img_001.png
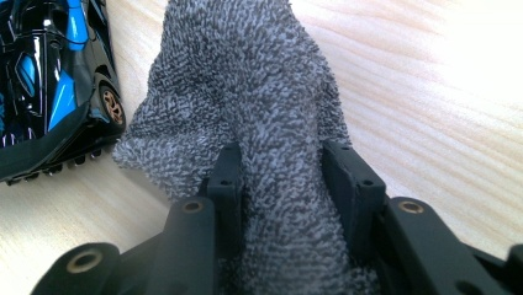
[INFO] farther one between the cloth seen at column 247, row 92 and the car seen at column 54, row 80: car
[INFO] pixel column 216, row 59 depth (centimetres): 9
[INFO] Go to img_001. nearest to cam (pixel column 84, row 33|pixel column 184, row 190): pixel column 184, row 190
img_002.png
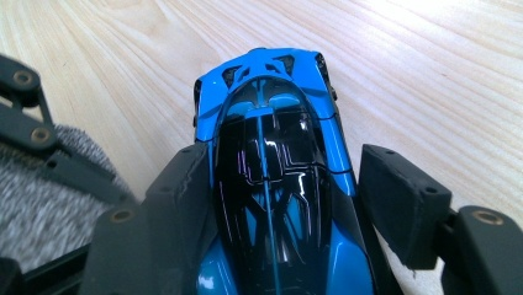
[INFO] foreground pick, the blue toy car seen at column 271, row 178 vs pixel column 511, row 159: blue toy car seen at column 271, row 178
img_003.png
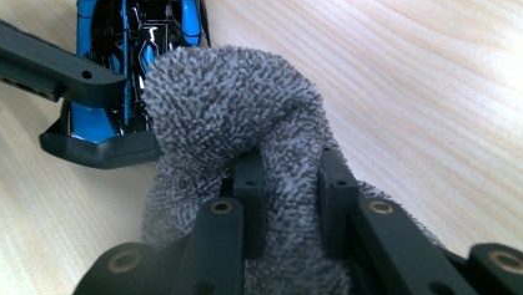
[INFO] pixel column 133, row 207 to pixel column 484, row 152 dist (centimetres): 16
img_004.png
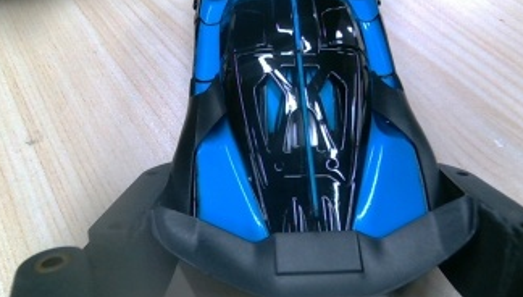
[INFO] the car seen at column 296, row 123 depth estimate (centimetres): 9
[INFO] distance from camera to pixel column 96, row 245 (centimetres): 6
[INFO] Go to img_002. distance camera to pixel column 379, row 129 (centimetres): 13
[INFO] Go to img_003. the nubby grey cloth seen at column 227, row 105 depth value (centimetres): 7
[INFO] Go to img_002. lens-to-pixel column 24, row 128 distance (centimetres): 9
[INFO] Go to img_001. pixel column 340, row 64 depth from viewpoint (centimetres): 14
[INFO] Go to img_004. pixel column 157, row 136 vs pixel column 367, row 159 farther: pixel column 157, row 136
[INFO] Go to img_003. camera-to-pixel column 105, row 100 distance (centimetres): 10
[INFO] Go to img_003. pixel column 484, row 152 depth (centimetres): 12
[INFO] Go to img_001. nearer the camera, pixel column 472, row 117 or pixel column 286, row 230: pixel column 286, row 230
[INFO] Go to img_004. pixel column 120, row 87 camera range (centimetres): 14
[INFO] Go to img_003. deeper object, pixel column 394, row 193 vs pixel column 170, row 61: pixel column 394, row 193
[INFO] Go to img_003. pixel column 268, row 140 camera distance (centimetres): 8
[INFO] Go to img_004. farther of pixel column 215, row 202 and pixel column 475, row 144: pixel column 475, row 144
